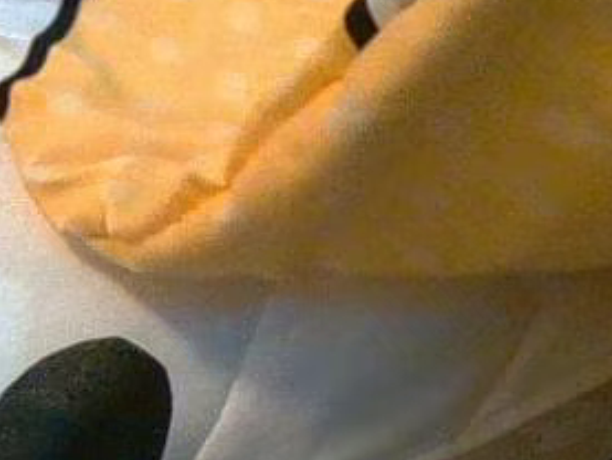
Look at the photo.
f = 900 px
Q1. Need depth of the surface at (x=210, y=377) from the camera. Use a full sentence.
A1. From the lens, the surface at (x=210, y=377) is about 30.2 centimeters away.

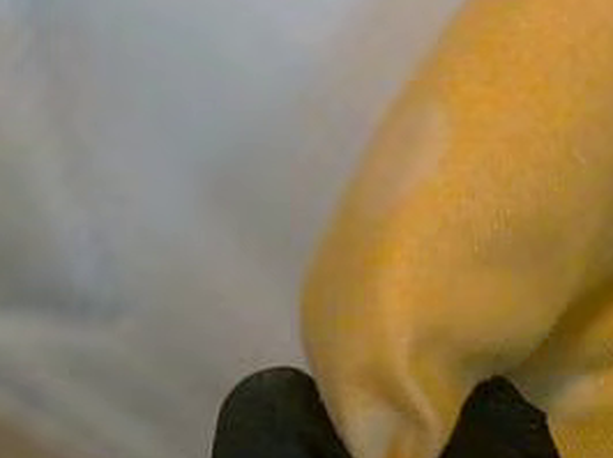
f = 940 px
Q2. Need depth of the surface at (x=70, y=318) from the camera. Use a full sentence.
A2. From the lens, the surface at (x=70, y=318) is about 17.2 centimeters away.

